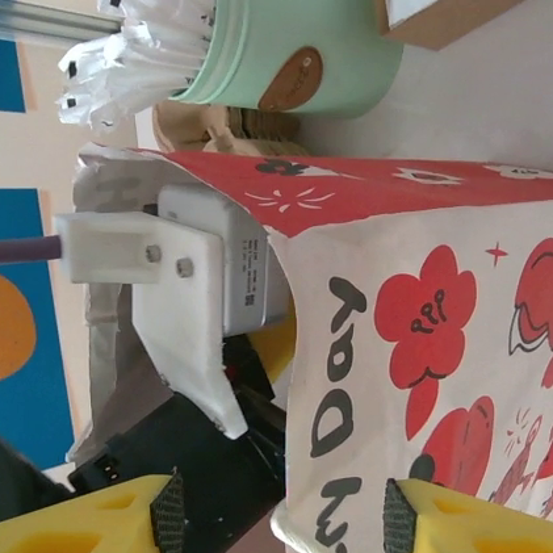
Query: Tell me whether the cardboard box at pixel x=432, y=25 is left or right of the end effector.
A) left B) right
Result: B)
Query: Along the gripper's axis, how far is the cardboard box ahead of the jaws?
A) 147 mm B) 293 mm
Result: B)
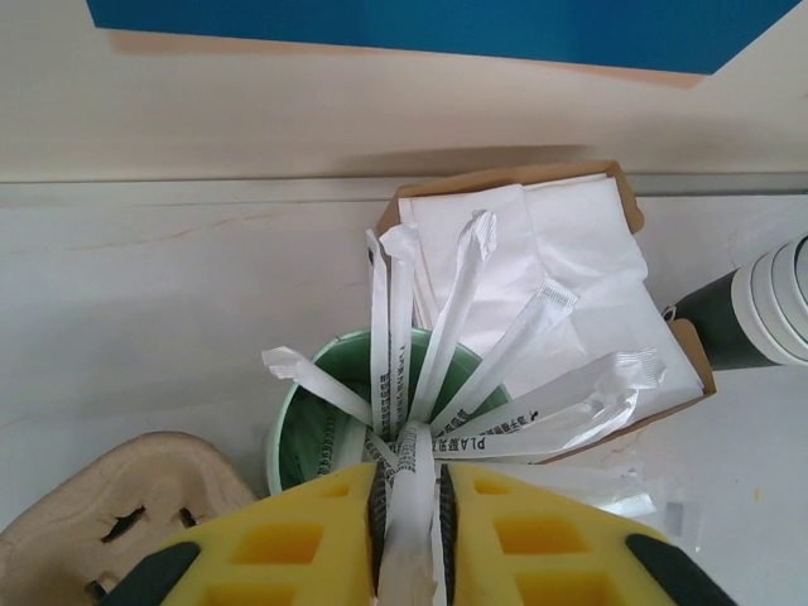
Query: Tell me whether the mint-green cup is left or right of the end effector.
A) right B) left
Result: B)
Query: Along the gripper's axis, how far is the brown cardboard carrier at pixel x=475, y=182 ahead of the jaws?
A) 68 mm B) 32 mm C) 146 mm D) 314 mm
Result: D)
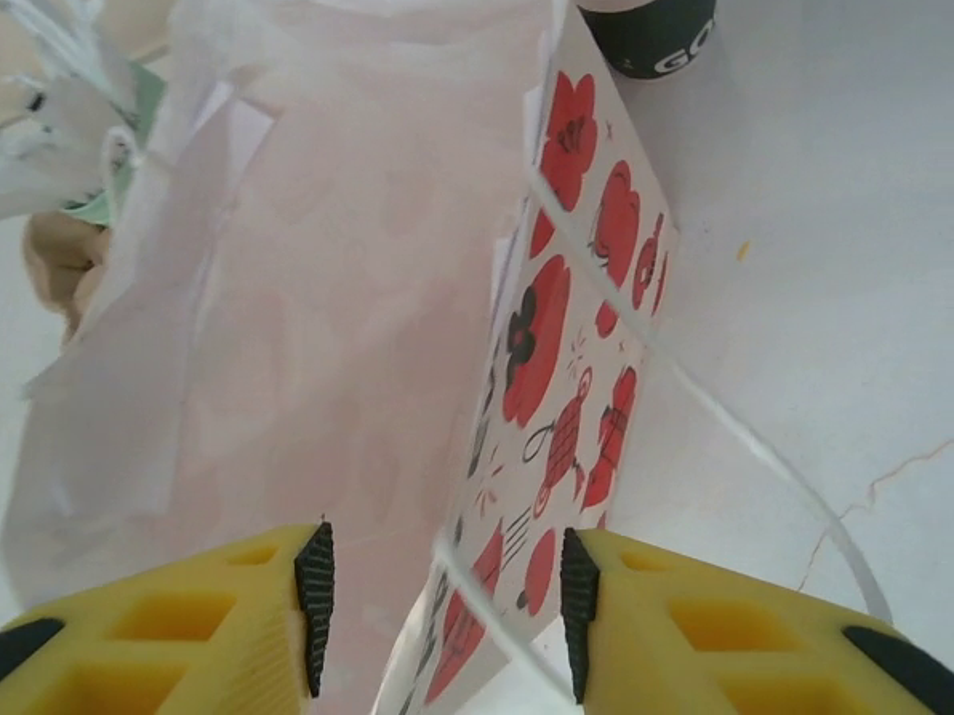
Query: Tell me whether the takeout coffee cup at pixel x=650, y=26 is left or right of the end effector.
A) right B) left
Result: A)
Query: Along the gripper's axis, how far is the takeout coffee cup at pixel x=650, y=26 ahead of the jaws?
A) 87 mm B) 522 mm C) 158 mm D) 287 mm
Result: D)
